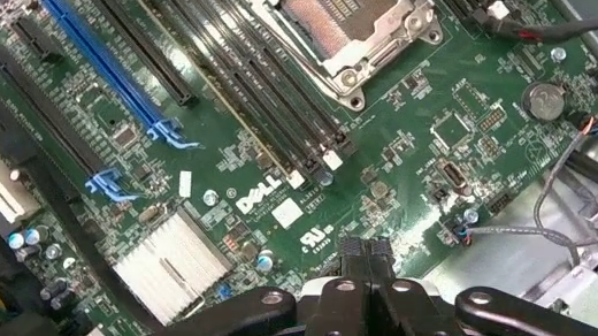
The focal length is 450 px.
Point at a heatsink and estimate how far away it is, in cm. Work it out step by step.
Position in the image: (174, 265)
Endpoints: (138, 297), (206, 239)
Size in pixels = √((206 - 138)² + (297 - 239)²) = 89 px
True size ≈ 4.7 cm
Distance = focal length × true size / size in pixels = 450 × 4.7 / 89 = 23.8 cm
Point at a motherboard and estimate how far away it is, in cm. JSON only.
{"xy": [238, 70], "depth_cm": 24.0}
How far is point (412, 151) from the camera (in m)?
0.246
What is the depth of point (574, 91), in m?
0.250
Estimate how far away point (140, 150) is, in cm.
24.3
